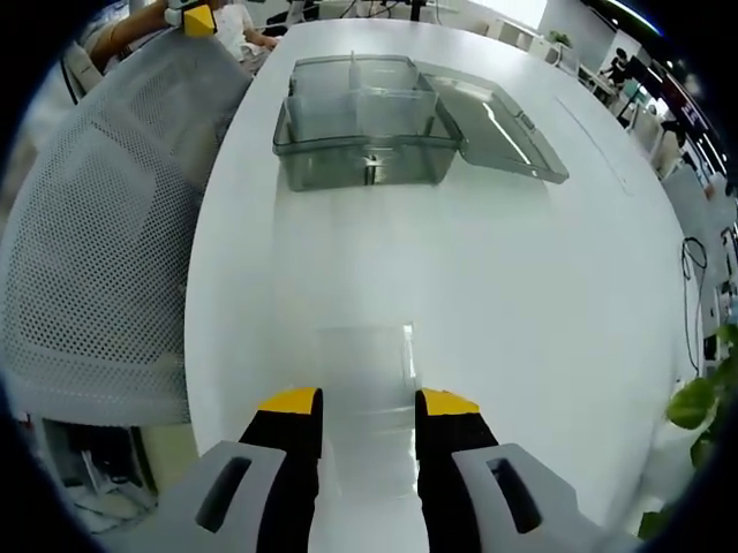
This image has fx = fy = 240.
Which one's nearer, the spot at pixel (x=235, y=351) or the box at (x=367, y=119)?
Should be the spot at pixel (x=235, y=351).
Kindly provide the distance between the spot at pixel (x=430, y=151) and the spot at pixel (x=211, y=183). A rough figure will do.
Just about 18 cm.
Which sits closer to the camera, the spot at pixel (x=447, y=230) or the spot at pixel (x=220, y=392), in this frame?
Should be the spot at pixel (x=220, y=392).
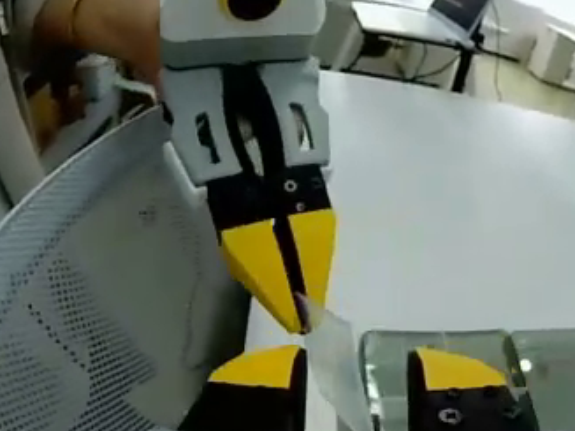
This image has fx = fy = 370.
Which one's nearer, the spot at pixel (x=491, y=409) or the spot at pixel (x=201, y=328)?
Should be the spot at pixel (x=491, y=409).
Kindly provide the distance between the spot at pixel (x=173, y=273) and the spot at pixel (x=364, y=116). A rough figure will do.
Just about 44 cm.
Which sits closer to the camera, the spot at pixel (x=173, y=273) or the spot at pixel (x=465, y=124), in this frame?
Should be the spot at pixel (x=173, y=273).
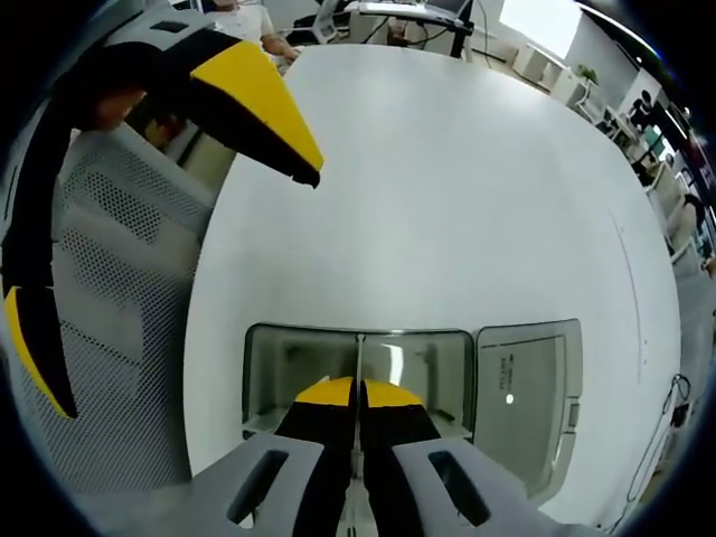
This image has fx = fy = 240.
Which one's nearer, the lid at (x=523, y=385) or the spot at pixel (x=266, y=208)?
Should be the lid at (x=523, y=385).
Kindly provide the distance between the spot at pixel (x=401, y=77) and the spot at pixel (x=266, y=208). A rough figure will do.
Just about 32 cm.
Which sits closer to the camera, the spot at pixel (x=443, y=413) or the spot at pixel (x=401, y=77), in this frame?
Should be the spot at pixel (x=443, y=413).
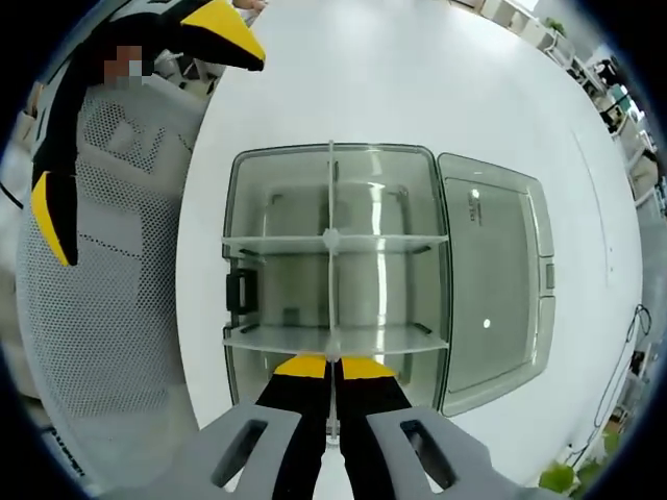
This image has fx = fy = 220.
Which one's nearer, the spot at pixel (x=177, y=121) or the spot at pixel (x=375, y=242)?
Should be the spot at pixel (x=375, y=242).
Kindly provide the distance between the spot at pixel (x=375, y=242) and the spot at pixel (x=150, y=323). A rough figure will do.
Just about 21 cm.
